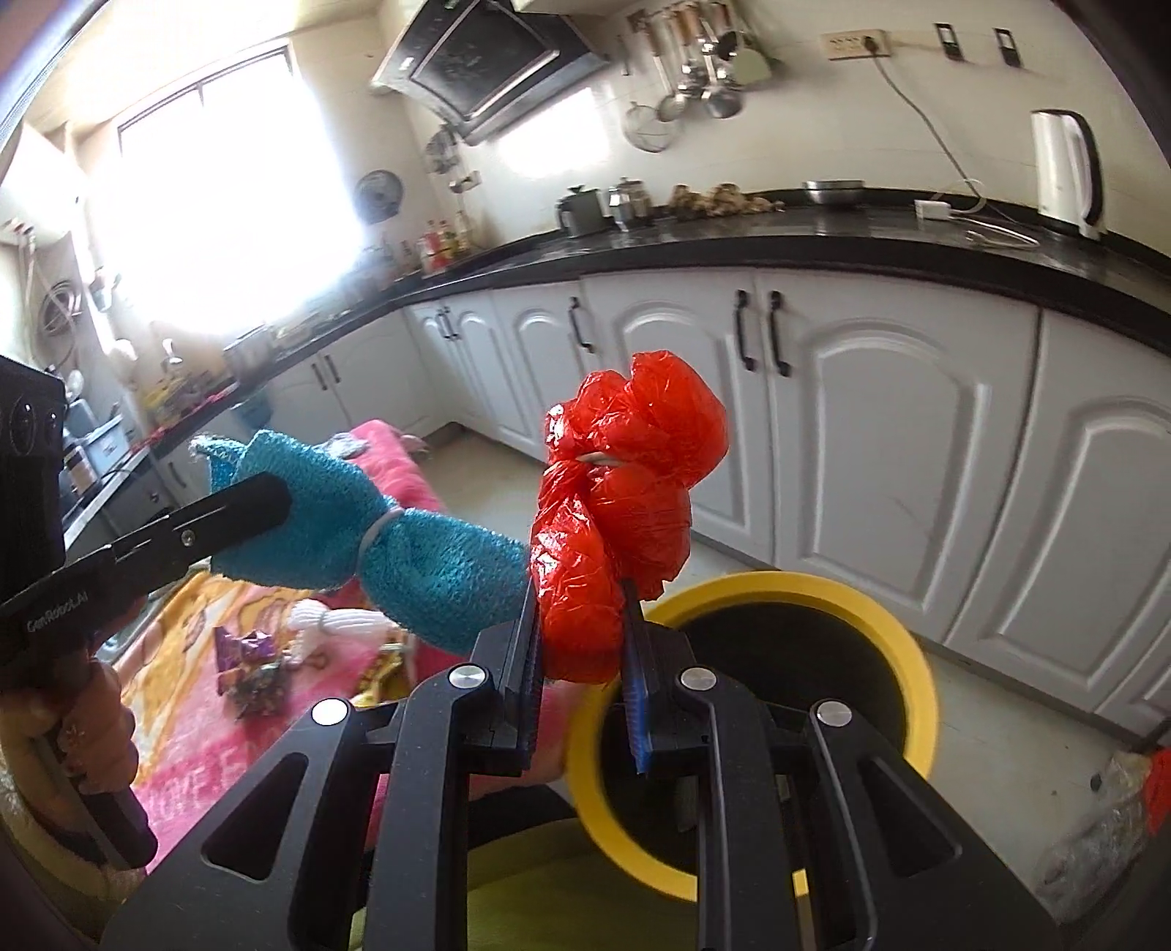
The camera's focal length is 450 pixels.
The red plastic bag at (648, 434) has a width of 45 mm.
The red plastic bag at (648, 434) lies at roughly 134 mm from the camera.
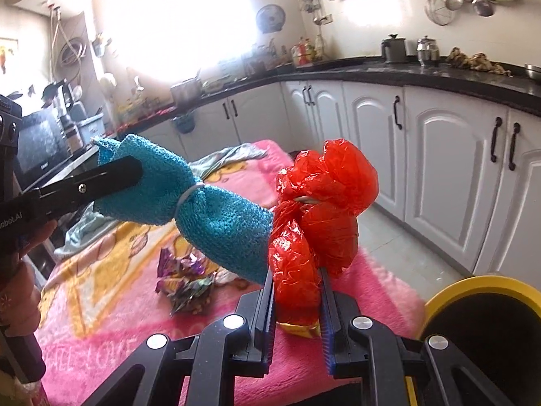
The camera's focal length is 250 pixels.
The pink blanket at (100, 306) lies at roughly 340 mm from the camera.
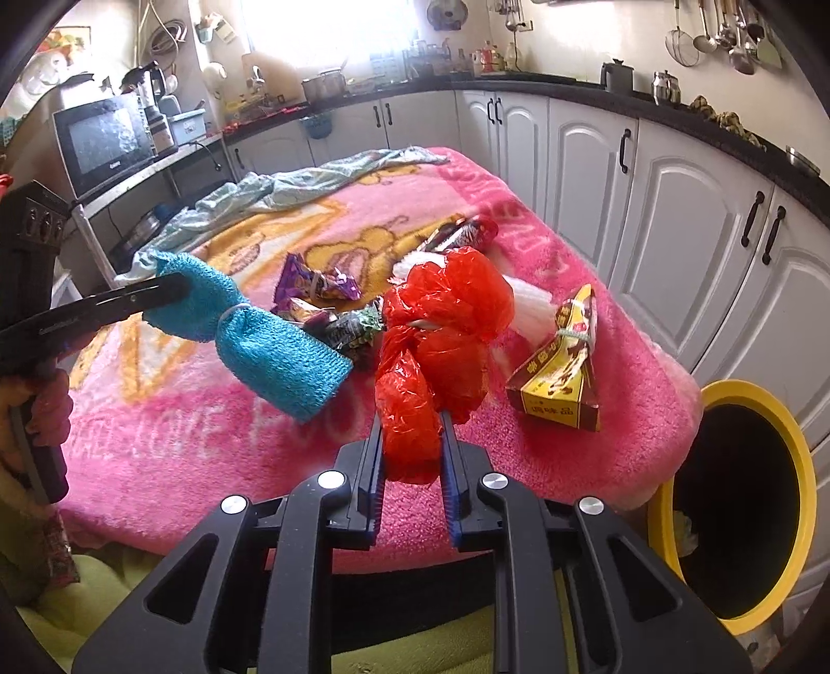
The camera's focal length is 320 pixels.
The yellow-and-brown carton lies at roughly 166 mm from the camera.
